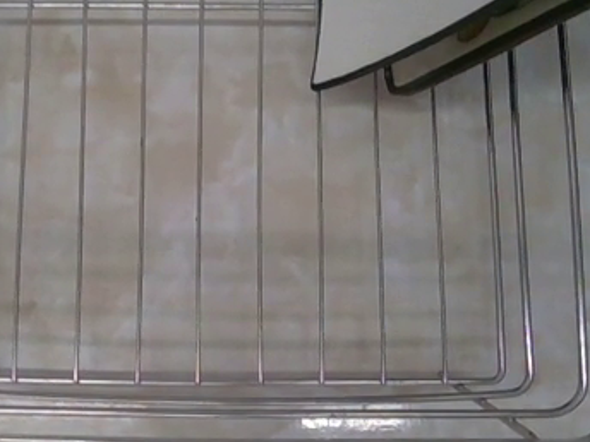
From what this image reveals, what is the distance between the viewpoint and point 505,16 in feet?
0.941

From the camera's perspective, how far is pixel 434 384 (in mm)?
357

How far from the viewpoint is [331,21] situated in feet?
1.133

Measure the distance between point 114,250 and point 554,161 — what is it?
0.244 m

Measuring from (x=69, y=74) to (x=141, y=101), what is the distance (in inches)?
1.71

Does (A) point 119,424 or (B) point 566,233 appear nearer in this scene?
(A) point 119,424

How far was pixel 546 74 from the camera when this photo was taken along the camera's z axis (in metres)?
0.396

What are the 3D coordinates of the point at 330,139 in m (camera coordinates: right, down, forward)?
(0.018, -0.044, 0.376)

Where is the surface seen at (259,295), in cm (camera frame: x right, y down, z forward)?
(-1.9, 3.9, 35.5)

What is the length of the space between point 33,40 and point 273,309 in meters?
0.201

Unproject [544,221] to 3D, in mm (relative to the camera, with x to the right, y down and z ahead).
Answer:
(133, 1, 380)

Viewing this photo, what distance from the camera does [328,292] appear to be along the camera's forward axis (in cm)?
36.0

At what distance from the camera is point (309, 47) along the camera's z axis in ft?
1.262

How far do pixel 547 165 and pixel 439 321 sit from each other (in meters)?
0.106

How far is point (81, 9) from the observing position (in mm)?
375

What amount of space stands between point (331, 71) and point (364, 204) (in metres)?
0.076

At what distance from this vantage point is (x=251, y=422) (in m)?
0.343

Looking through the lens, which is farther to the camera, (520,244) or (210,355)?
(520,244)

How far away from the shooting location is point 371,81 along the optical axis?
0.385 metres

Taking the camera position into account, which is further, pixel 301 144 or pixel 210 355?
pixel 301 144

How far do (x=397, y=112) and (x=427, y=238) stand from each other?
7.2 centimetres
